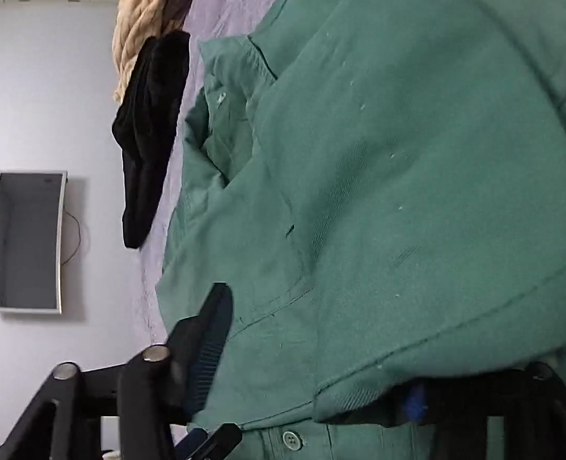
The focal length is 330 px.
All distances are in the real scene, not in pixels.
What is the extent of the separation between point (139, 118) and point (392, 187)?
1.392ft

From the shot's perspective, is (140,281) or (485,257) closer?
(485,257)

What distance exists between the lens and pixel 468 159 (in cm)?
7.0

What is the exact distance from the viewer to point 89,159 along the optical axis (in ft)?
5.126

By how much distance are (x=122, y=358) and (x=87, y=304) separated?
299mm

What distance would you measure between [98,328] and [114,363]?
0.594ft

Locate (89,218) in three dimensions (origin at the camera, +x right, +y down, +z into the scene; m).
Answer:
(-1.007, -0.045, 1.467)

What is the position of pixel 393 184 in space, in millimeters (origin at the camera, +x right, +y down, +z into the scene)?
(32, -13, 90)

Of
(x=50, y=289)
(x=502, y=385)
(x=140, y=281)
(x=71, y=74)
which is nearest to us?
(x=502, y=385)

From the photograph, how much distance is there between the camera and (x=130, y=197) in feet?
1.748

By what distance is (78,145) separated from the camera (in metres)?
1.549

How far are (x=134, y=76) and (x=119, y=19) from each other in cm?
24.4

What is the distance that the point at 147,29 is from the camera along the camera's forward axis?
20.62 inches

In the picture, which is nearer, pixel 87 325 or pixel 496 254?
pixel 496 254

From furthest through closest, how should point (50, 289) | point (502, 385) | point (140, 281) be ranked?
point (50, 289) > point (140, 281) > point (502, 385)

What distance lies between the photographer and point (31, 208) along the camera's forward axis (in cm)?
127.3

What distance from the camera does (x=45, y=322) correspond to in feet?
3.879

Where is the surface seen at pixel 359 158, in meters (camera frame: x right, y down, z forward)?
(0.025, -0.023, 0.101)

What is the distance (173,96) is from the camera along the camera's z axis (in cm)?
41.2

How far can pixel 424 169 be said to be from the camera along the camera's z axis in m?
0.081

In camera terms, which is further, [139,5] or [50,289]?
[50,289]

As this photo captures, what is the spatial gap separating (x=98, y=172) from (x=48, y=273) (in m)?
0.626

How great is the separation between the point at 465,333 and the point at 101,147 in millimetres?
1963
